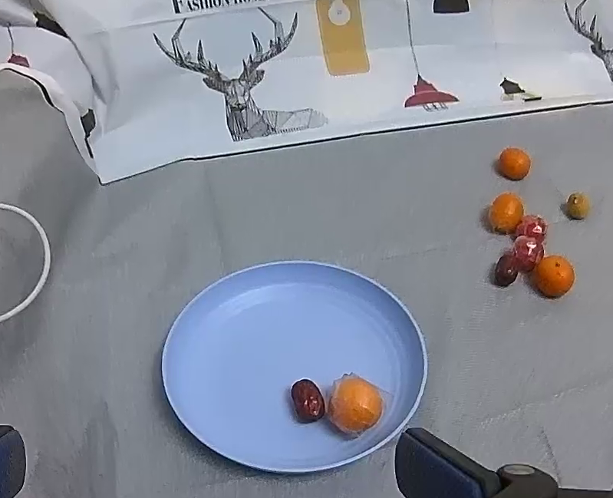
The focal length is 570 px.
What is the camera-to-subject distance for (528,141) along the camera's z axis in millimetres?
679

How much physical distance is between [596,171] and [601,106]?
17.5 cm

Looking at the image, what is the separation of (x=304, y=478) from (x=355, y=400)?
6.4 centimetres

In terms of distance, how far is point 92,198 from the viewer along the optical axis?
0.589m

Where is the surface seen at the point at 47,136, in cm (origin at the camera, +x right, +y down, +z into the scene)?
(-24.5, -11.2, 50.2)

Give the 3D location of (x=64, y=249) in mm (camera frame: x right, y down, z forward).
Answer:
(-221, -1, 491)

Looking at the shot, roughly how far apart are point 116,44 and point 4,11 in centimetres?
16.2

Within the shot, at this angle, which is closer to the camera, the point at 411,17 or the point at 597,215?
the point at 597,215

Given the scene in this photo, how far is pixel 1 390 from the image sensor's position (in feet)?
1.020

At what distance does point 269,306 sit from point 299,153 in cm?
24.9

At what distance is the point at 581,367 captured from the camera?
17.07 inches

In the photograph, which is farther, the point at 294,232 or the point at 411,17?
the point at 411,17

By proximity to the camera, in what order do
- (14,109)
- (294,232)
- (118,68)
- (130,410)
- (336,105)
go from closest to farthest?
1. (130,410)
2. (14,109)
3. (294,232)
4. (118,68)
5. (336,105)

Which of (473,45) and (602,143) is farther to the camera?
(473,45)

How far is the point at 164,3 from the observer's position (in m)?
0.670

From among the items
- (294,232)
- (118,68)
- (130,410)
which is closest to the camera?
(130,410)

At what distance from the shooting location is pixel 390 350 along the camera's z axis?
1.456 feet

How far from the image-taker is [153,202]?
1.953 ft

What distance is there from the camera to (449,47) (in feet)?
2.535

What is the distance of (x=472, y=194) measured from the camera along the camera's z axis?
605 millimetres

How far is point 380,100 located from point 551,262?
13.92 inches

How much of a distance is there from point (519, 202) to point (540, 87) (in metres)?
0.321

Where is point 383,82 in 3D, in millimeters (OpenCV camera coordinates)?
(111, -228, 759)
